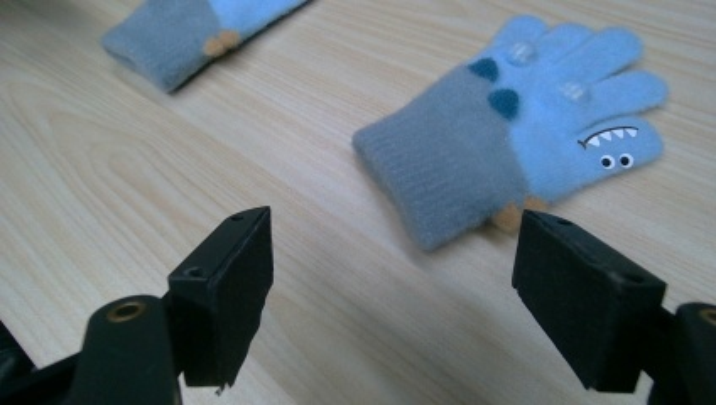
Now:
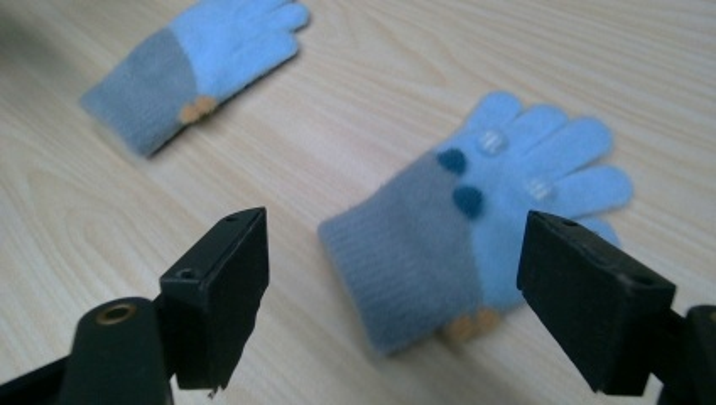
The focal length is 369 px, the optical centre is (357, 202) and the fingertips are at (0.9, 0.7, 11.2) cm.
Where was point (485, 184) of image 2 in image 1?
[519, 89]
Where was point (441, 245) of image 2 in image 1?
[481, 142]
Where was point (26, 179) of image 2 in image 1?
[46, 120]
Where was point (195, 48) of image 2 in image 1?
out of view
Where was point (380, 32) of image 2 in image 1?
out of view
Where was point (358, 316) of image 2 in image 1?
[402, 208]
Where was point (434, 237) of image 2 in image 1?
[473, 135]
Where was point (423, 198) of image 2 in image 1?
[457, 104]
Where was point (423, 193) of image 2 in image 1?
[457, 99]
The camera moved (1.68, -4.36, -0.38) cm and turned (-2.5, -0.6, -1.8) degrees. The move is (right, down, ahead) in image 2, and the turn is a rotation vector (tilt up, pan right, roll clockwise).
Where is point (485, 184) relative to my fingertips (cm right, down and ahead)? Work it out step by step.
Same point in image 1: (519, 89)
Lens distortion: small
With the camera's turn undone = (519, 89) rotated by (2.5, 0.6, 1.8) degrees = (530, 76)
Disparity in y = 76 - 184 = -108 px
Pixels from centre = 76 - 202 = -126 px
Depth = (focal length * move down - pixels from centre * move ahead) / disparity = (369 * (-4.36) - (-126) * (-0.38)) / (-108) = (-1608.84 - 47.88) / (-108) = -1656.72 / (-108) = 15.3 cm
Right of the camera = (x - centre x) * depth / focal length = (485 - 357) * 15.3 / 369 = 5.3 cm
Down from the camera = (y - centre y) * depth / focal length = (184 - 202) * 15.3 / 369 = -0.7 cm
Offset = (right, down, depth) - fingertips = (5.3, -0.7, 15.3) - (0.9, 0.7, 11.2) = (4.4, -1.4, 4.1) cm
Between the fingers? no
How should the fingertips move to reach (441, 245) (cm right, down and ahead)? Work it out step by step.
Same point in image 1: (481, 142)
Lens distortion: small
With the camera's turn undone = (481, 142) rotated by (2.5, 0.6, 1.8) degrees = (488, 129)
Disparity in y = 129 - 245 = -116 px
Pixels from centre = 129 - 202 = -73 px
Depth = (focal length * move down - pixels from centre * move ahead) / disparity = (369 * (-4.36) - (-73) * (-0.38)) / (-116) = (-1608.84 - 27.74) / (-116) = -1636.58 / (-116) = 14.1 cm
Right of the camera = (x - centre x) * depth / focal length = (441 - 357) * 14.1 / 369 = 3.2 cm
Down from the camera = (y - centre y) * depth / focal length = (245 - 202) * 14.1 / 369 = 1.6 cm
Offset = (right, down, depth) - fingertips = (3.2, 1.6, 14.1) - (0.9, 0.7, 11.2) = (2.3, 0.9, 2.9) cm
Between the fingers? no
